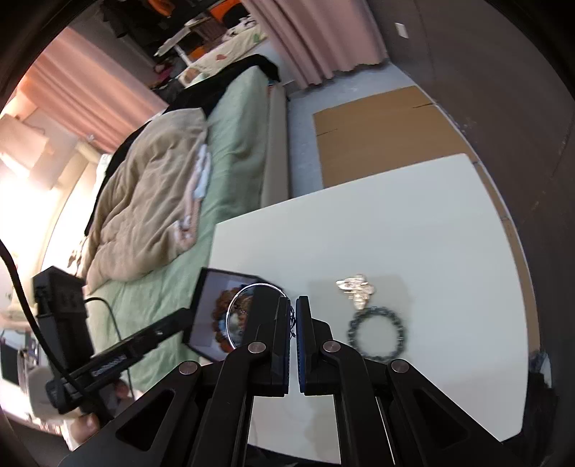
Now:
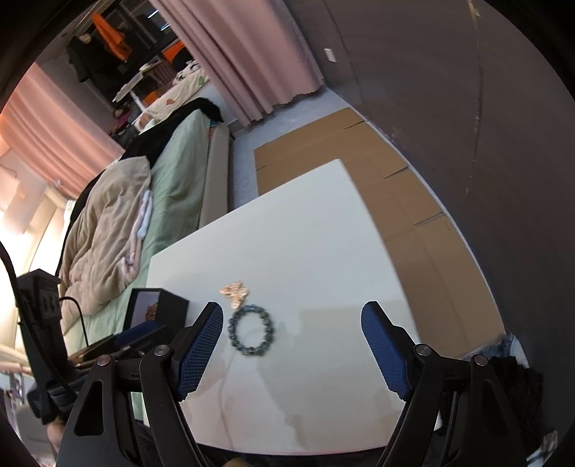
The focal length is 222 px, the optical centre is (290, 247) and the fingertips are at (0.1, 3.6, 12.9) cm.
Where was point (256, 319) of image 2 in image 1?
[386, 325]
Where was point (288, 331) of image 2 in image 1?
[423, 341]
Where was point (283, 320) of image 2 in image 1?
[415, 328]
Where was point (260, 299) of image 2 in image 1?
[389, 301]
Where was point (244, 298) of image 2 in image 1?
[369, 298]
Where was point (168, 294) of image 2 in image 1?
[262, 281]
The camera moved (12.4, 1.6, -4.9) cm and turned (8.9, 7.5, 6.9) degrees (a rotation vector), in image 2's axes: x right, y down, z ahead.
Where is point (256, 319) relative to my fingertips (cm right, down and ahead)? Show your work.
In image 1: (386, 325)
Lens distortion: too large to triangulate
Depth by eye ≈ 25.5 cm
Right of the camera ≈ -4.1 cm
Down from the camera ≈ 8.7 cm
Offset = (right, down, depth) - fingertips = (-4.1, 8.7, 25.5) - (0.1, 3.6, 12.9) = (-4.2, 5.1, 12.6) cm
Between the fingers? no
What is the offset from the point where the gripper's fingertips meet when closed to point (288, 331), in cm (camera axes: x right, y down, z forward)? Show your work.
In image 1: (423, 341)
Lens distortion: too large to triangulate
Depth by eye ≈ 23.0 cm
Right of the camera ≈ -0.3 cm
Down from the camera ≈ 9.1 cm
Offset = (right, down, depth) - fingertips = (-0.3, 9.1, 23.0) - (0.1, 3.6, 12.9) = (-0.4, 5.5, 10.1) cm
Between the fingers? no
